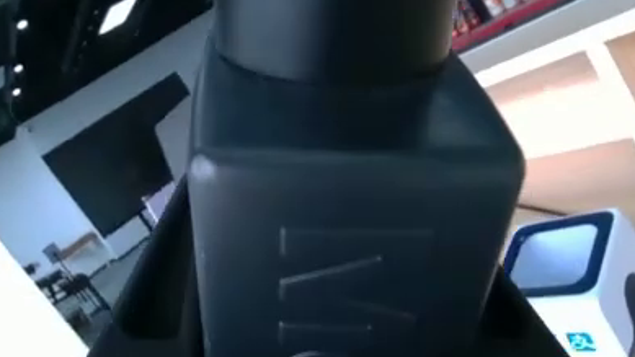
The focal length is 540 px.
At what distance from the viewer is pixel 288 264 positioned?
6.0cm

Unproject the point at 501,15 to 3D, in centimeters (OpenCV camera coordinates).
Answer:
(76.9, -68.2, 235.8)

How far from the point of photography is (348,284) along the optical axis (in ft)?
0.204

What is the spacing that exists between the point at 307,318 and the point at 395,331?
0.037 feet

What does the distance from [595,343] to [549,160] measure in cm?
40.7

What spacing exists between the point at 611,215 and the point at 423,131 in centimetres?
43.8

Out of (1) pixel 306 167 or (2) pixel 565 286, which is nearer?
(1) pixel 306 167

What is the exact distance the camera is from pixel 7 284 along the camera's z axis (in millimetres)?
2833

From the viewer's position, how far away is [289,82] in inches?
2.55

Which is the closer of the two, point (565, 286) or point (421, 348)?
point (421, 348)

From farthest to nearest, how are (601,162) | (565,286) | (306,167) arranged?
(601,162) → (565,286) → (306,167)

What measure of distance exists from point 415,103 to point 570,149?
75.4cm

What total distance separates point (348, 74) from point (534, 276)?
0.404 m

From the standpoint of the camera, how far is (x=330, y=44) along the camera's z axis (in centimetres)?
6.2

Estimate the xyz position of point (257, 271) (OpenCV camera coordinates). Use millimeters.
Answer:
(-7, 11, 61)

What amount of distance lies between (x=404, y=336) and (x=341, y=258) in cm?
1.5

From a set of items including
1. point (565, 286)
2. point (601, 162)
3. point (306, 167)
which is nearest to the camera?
point (306, 167)

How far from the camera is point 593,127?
0.704 meters

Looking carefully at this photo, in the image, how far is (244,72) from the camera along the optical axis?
0.066m

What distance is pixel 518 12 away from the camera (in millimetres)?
2295

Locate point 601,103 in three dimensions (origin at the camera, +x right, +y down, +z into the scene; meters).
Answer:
(0.337, -0.088, 0.675)

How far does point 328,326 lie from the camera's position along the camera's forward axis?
0.214 feet

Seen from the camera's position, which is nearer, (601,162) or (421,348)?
(421,348)
